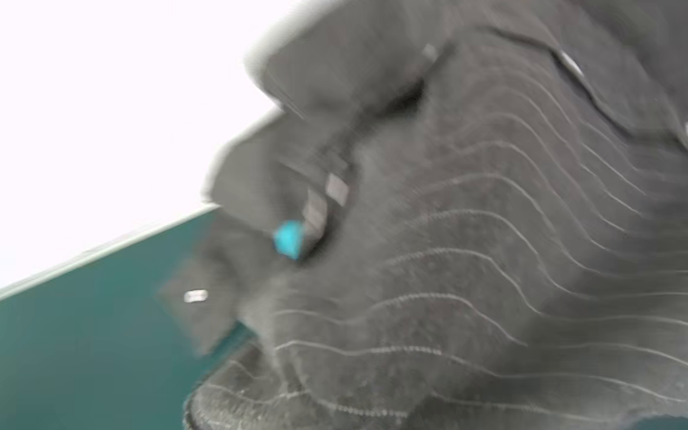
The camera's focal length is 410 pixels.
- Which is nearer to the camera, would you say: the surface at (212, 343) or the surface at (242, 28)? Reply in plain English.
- The surface at (242, 28), it seems.
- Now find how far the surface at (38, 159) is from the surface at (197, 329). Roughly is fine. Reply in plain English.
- Close to 216 millimetres.
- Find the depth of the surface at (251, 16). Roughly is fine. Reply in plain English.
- 292 millimetres from the camera.
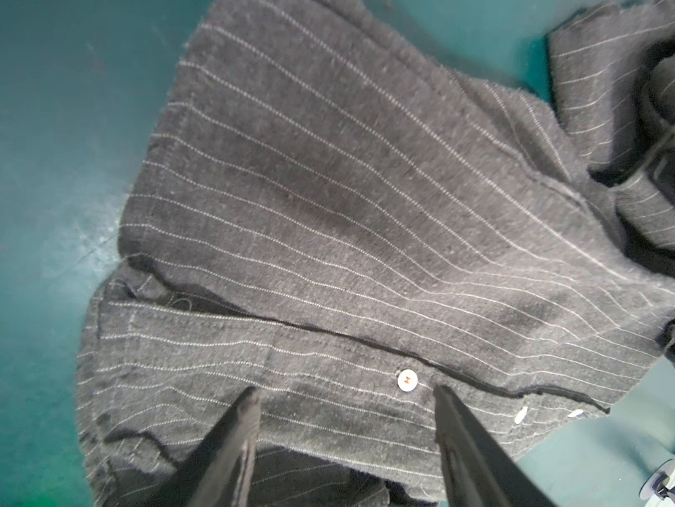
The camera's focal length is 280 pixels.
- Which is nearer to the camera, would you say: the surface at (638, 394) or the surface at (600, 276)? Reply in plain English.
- The surface at (600, 276), it seems.
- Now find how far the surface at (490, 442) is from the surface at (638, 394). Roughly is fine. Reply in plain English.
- Close to 411 millimetres.
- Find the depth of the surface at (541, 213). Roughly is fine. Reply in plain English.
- 119 millimetres from the camera.
